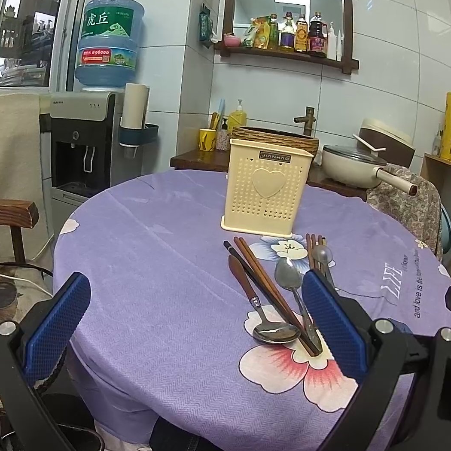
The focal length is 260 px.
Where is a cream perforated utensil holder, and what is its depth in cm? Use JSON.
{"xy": [267, 175], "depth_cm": 42.2}
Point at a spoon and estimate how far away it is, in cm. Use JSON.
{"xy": [270, 332], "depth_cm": 22.6}
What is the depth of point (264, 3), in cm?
113.4
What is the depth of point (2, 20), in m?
0.665
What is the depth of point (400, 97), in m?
1.027
